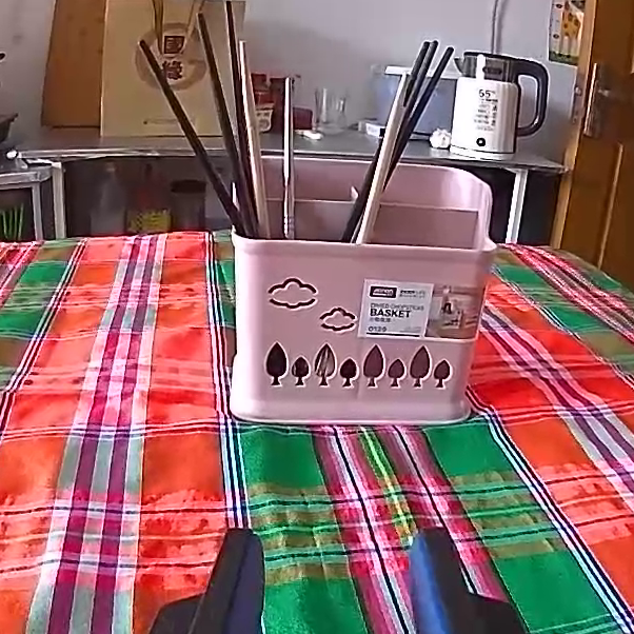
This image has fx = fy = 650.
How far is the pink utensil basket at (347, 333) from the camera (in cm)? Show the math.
True span ≈ 13.8 cm
Edges: (235, 289), (484, 293)
Apparent span = √((484 - 235)² + (293 - 289)²) = 249 px
Depth = focal length · true span / apparent span = 650 · 13.8 / 249 = 36.0 cm
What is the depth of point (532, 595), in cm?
26.8
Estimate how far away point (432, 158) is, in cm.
129.9
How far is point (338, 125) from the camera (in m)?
1.561
